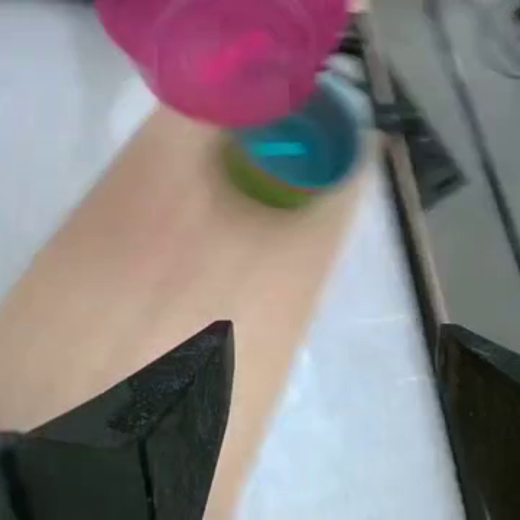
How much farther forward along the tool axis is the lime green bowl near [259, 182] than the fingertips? About 11.2 inches, forward only.
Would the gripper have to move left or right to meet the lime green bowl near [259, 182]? Left, as far as I can tell.
